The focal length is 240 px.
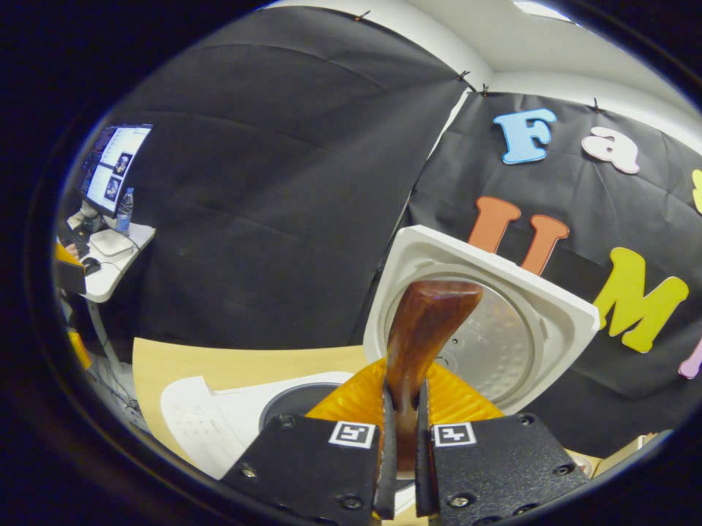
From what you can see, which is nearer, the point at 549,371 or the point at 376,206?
the point at 549,371

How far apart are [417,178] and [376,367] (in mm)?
971

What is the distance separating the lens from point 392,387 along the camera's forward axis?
96 millimetres

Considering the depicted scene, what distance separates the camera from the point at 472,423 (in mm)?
53

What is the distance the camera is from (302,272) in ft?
3.24

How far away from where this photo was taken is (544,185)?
0.51 metres

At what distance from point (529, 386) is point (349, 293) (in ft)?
3.00

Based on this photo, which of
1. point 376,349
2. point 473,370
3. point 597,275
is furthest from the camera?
point 597,275

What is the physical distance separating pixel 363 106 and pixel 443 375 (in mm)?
1078

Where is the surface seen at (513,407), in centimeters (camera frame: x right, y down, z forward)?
(15.1, 16.7, 14.8)

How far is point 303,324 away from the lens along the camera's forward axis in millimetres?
1065

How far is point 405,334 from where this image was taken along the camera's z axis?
3.40 inches

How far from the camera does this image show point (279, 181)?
83.3 cm

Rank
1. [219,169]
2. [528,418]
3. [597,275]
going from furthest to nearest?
[219,169] > [597,275] > [528,418]

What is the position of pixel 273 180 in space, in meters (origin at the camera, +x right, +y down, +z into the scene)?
(-0.309, -0.351, 0.818)

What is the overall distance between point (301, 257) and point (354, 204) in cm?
33.0

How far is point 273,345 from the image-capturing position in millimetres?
1098

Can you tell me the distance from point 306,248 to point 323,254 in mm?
85

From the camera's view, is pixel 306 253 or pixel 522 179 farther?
pixel 306 253

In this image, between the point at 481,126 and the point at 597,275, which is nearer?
the point at 597,275

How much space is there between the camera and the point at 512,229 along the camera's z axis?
1.966ft

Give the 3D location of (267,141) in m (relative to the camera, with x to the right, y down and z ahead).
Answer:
(-0.337, -0.502, 0.724)

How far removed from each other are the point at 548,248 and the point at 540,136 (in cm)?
49.2
